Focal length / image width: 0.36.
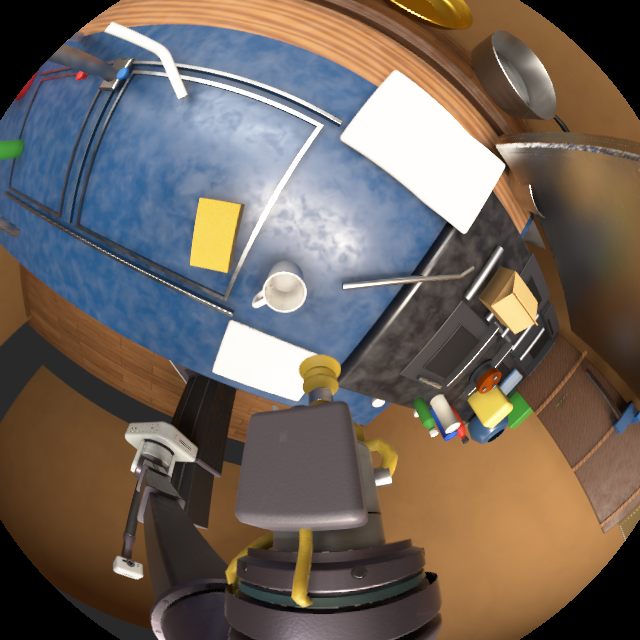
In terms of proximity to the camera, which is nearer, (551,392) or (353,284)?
(353,284)

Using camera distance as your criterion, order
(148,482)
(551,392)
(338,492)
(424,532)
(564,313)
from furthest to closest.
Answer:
(424,532) → (564,313) → (551,392) → (148,482) → (338,492)

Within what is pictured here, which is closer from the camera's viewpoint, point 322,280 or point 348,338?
point 322,280

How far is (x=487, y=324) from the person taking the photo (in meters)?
0.544

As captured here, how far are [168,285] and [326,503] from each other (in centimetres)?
50.5

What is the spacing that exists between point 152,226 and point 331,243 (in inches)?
14.96

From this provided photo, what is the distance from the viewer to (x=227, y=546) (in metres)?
1.556

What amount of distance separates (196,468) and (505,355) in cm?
135.6

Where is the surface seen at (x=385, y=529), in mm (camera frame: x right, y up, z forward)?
(535, -1712, 1240)

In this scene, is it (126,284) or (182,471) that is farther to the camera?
(182,471)

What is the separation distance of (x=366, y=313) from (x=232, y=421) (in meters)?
2.141

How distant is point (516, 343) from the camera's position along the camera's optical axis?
58.9 cm

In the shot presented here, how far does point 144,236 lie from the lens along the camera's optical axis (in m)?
0.361

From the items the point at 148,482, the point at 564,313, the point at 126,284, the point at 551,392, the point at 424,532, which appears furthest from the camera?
the point at 424,532

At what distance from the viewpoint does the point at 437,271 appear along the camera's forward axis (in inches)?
17.50

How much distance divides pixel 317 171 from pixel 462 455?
170.9 centimetres

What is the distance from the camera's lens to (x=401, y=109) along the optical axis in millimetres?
276

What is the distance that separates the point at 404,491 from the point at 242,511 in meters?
1.968

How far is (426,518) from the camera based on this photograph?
104.6 cm

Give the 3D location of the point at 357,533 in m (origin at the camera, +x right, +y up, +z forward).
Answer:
(0.011, -0.063, 0.046)

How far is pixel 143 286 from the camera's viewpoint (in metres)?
0.415

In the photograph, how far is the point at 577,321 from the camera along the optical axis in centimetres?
52.6

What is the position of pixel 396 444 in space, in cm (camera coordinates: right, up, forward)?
(66.0, -107.4, 168.2)
